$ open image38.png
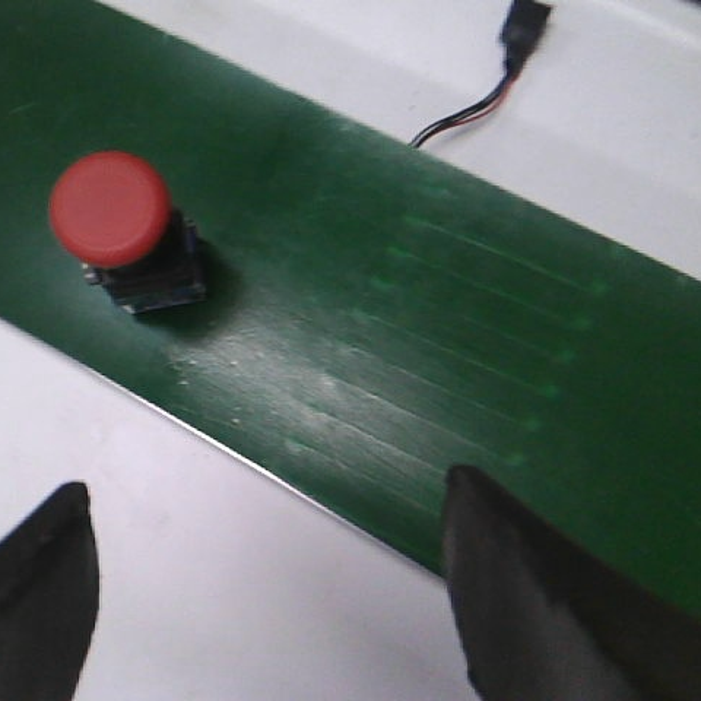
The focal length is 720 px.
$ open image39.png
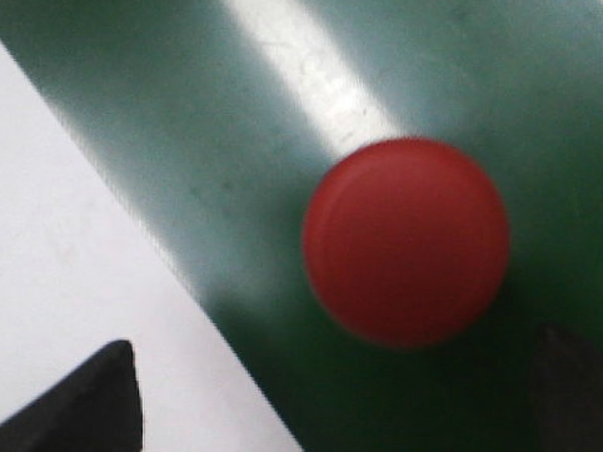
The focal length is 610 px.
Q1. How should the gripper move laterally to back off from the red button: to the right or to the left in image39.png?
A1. left

